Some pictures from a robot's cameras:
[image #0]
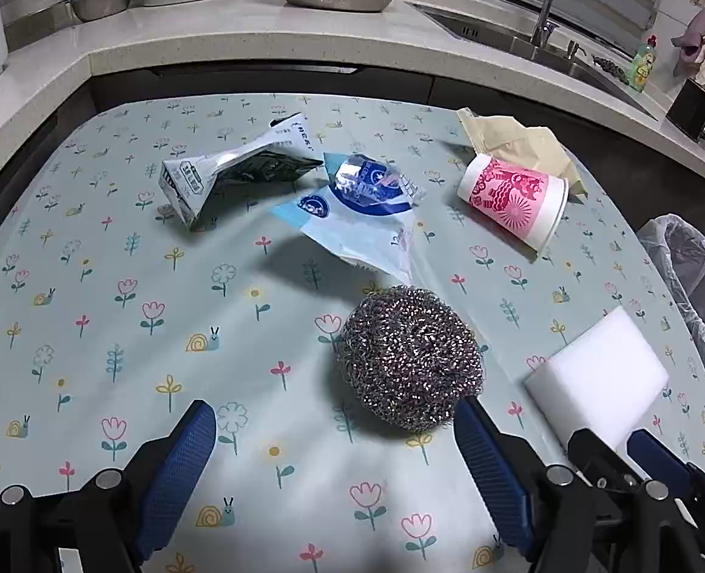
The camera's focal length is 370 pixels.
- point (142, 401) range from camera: 0.170 m
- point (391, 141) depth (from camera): 0.360 m
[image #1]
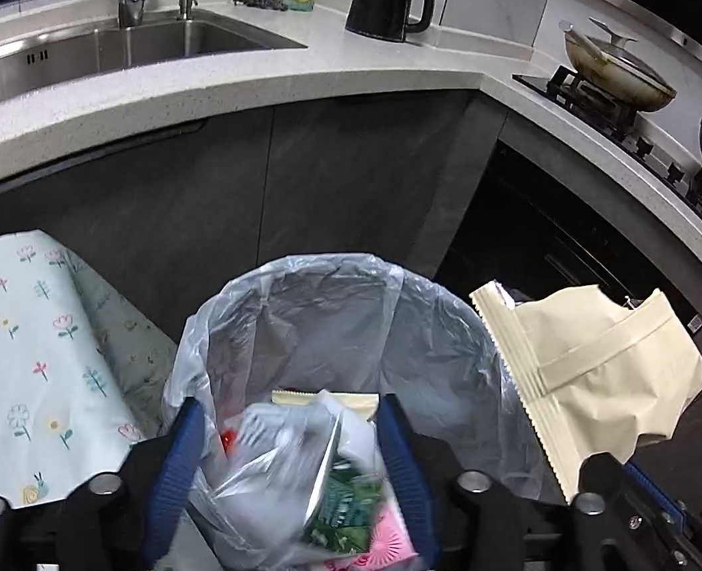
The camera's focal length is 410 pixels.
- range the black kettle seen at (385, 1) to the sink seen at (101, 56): 0.584 m
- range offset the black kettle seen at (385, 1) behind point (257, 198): 0.088 m
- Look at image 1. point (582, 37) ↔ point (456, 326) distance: 0.669 m
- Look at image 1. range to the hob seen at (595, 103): 0.828 m
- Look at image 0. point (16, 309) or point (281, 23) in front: point (16, 309)
